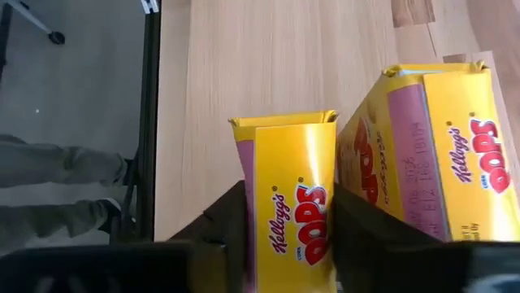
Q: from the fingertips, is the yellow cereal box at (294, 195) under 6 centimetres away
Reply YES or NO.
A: YES.
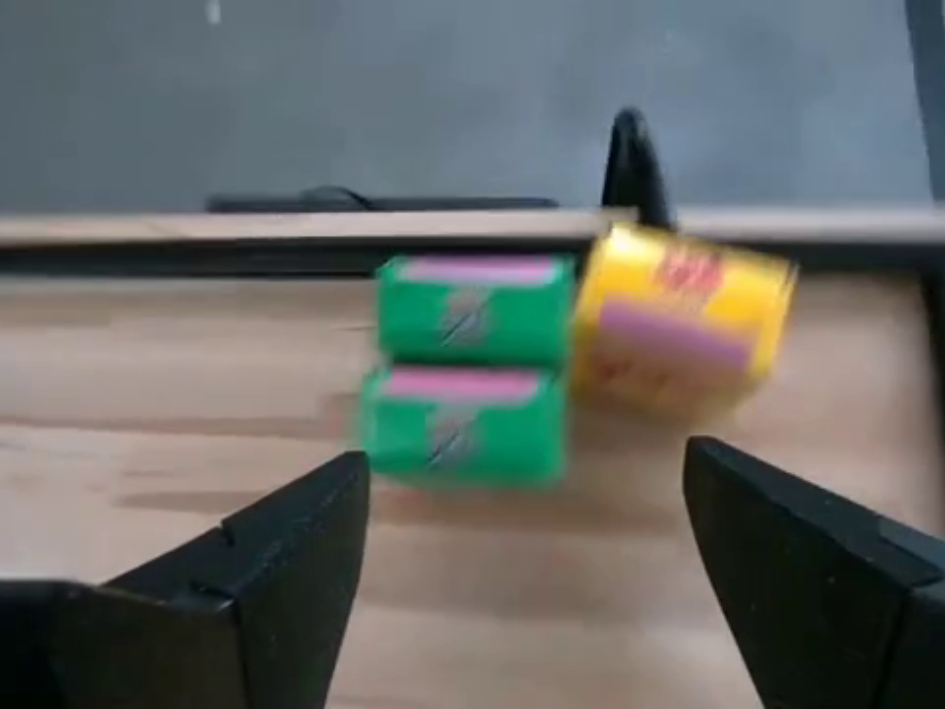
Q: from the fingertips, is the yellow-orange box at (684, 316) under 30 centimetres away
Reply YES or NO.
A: YES.
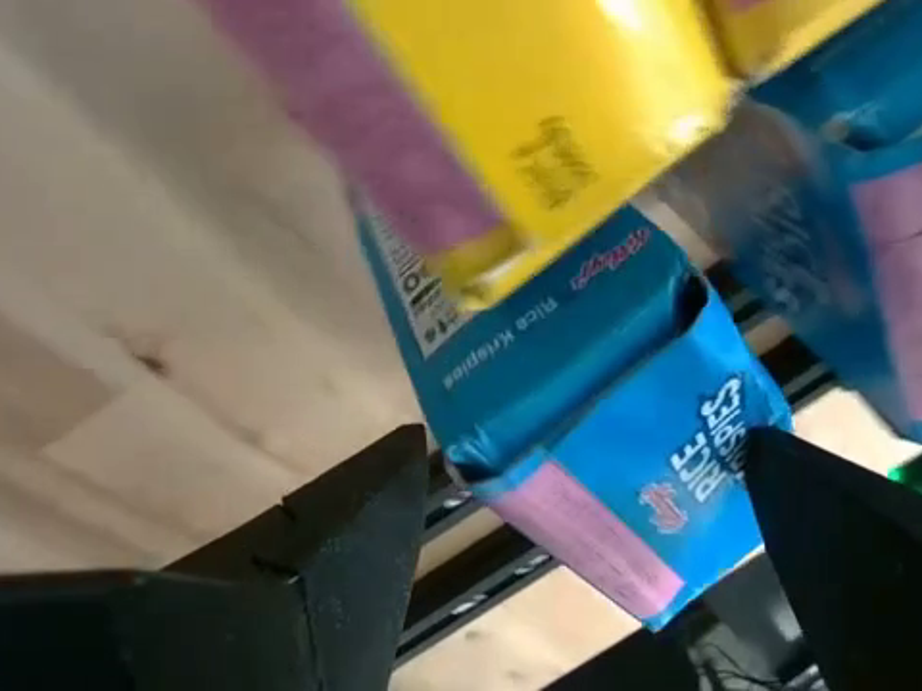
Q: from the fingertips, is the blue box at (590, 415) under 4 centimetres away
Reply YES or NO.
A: YES.
